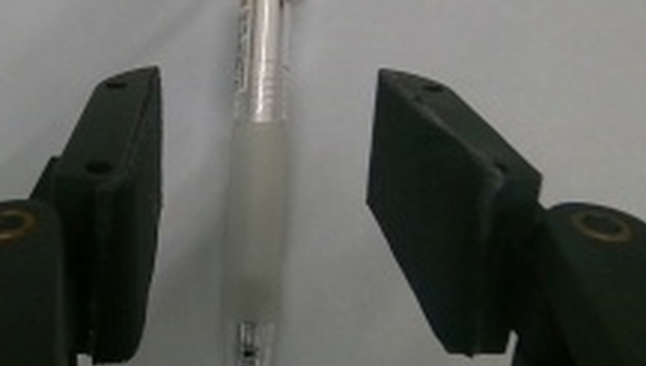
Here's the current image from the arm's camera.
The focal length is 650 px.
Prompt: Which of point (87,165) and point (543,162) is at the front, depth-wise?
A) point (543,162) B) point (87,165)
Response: B)

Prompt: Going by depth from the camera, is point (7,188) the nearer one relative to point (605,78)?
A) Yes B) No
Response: A)

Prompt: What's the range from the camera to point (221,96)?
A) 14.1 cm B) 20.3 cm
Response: A)

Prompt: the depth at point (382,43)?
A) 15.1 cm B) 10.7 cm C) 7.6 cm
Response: A)

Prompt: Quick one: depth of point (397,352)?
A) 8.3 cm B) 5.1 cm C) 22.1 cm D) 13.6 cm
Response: D)

